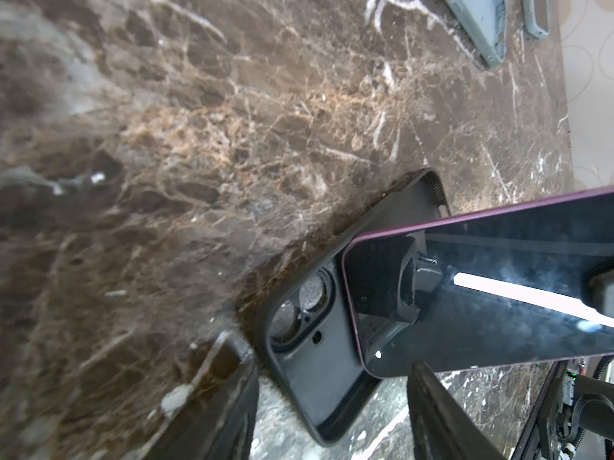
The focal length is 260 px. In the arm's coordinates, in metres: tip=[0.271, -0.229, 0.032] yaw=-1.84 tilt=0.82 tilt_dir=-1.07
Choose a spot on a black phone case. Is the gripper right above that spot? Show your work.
Black phone case: pixel (317, 371)
Where the gripper would land: (296, 357)
Error right in the picture ≈ 0.013 m
Error up in the picture ≈ -0.009 m
Picture right, in the arm's axes = (cos(yaw), sin(yaw)) = (cos(-1.84), sin(-1.84)) = (-0.266, -0.964)
Picture up, in the arm's axes = (-sin(yaw), cos(yaw)) = (0.964, -0.266)
Move = error right × picture right + error up × picture up = 0.013 × (-0.266, -0.964) + (-0.009) × (0.964, -0.266) = (-0.012, -0.010) m
New position = tip + move = (0.271, -0.229) + (-0.012, -0.010) = (0.259, -0.239) m
Distance to move = √((-0.012)² + (-0.010)²) = 0.016 m
Lined up (within 0.02 m)? 0.016 < 0.02, so yes
